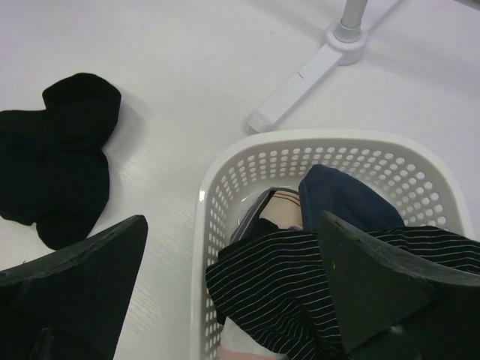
Prompt: Which side of the image centre is crowded by the white basket at (400, 169), left or right? Answer in JSON.
Response: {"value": "right"}

Prompt: A crop window starts centred on the image; to move it farther from the white basket at (400, 169), should it slide right or left? Answer in JSON.
Response: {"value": "left"}

